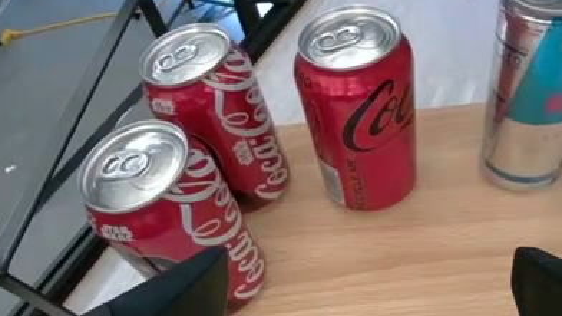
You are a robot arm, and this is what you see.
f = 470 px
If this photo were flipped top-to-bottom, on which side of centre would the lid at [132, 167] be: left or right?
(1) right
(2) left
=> 2
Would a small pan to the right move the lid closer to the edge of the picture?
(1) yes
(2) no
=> 1
